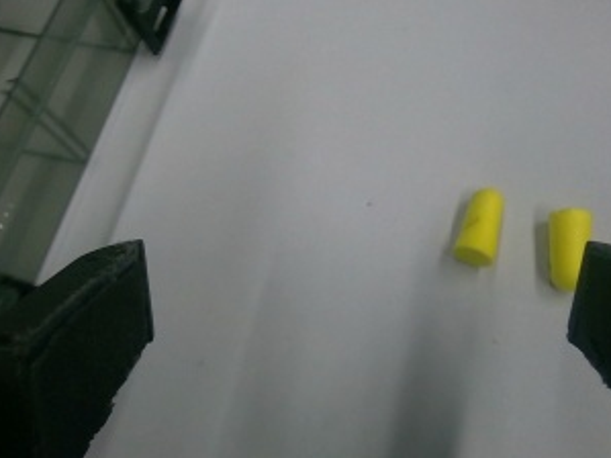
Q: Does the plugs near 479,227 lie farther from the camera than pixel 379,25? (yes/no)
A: no
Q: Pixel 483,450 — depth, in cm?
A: 12.6 centimetres
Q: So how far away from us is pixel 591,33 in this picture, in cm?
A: 17.1 centimetres
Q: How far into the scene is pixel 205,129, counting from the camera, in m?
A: 0.164 metres
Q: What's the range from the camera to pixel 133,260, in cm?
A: 8.3 centimetres
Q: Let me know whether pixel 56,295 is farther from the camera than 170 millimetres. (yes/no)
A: no
